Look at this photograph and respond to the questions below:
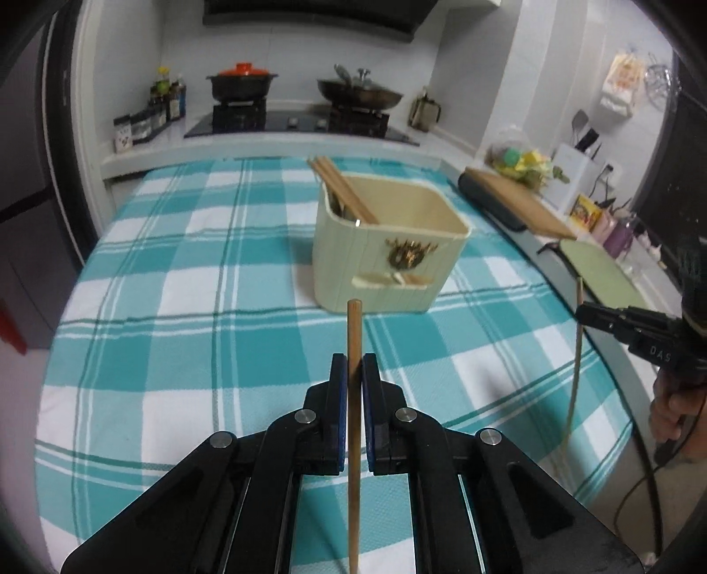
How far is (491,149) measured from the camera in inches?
33.06

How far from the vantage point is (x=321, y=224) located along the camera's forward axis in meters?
0.285

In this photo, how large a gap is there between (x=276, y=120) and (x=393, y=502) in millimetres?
995

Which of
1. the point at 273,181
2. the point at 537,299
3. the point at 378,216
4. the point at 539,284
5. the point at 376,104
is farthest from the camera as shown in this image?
the point at 376,104

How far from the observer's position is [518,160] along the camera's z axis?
725mm

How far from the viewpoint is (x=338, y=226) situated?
24.1 centimetres

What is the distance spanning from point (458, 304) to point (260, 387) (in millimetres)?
286

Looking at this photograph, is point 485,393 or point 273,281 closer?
point 485,393

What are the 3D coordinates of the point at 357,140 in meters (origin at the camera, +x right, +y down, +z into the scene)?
(0.017, -0.436, 0.698)

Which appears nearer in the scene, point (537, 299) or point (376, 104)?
point (537, 299)

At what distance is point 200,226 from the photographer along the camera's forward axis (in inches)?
15.47

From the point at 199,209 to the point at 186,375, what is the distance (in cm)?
32.8

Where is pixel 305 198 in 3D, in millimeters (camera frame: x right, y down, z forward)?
(-89, -184, 505)

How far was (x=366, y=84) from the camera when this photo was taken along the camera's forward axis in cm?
71.1

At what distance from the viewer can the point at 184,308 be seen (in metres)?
0.281

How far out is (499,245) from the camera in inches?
21.07

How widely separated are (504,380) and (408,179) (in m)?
0.573
